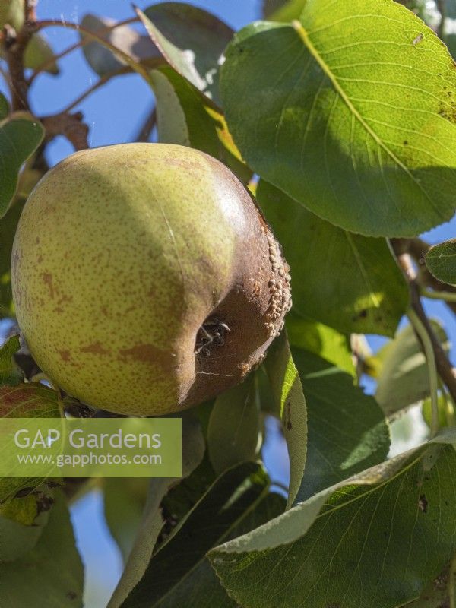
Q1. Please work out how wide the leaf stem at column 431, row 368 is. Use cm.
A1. about 0.2 cm

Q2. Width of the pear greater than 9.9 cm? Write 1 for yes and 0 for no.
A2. 0

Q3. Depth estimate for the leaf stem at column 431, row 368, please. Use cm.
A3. about 35.6 cm

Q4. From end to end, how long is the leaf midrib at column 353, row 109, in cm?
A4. about 6.6 cm

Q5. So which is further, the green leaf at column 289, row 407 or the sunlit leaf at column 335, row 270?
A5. the sunlit leaf

